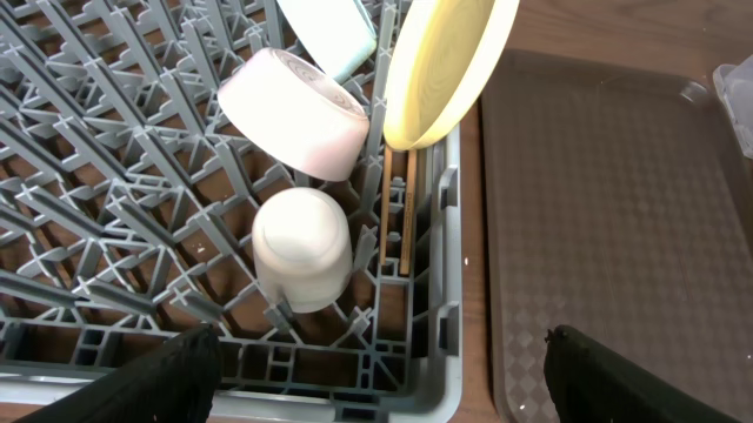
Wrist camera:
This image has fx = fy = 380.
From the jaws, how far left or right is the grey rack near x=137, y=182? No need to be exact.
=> 0.21 meters to the left
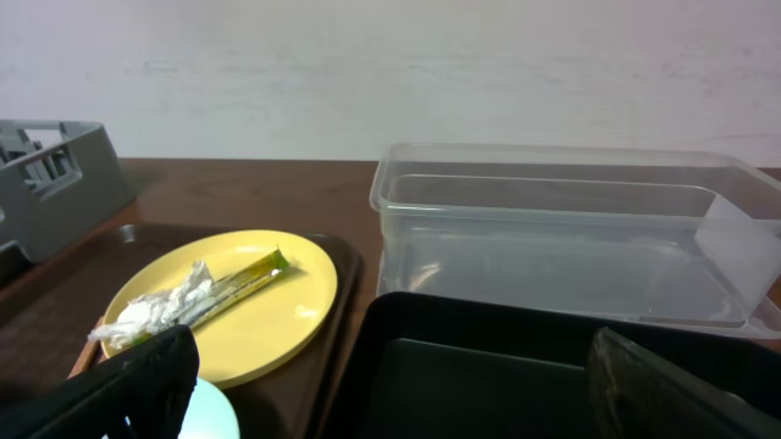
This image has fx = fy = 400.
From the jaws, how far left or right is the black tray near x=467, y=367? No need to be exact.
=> 0.06 meters to the right
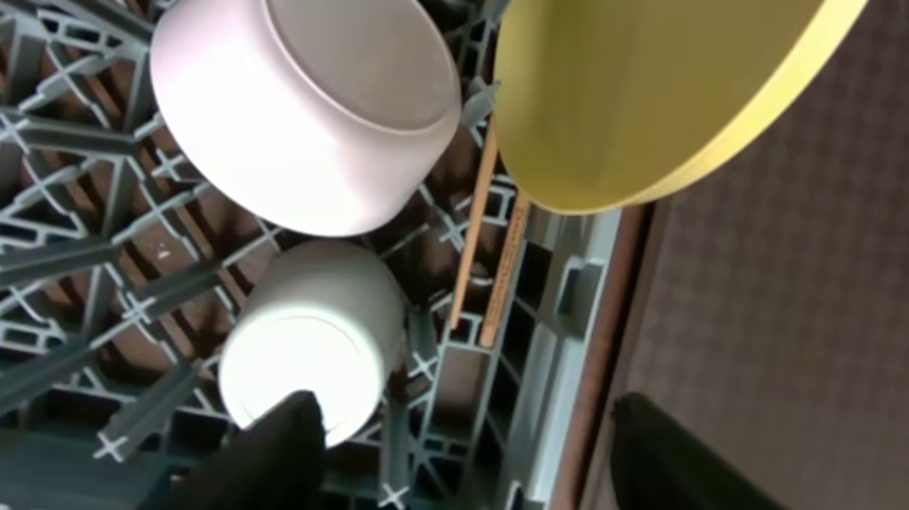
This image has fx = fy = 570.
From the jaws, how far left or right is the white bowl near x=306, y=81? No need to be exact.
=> 0.05 meters to the left
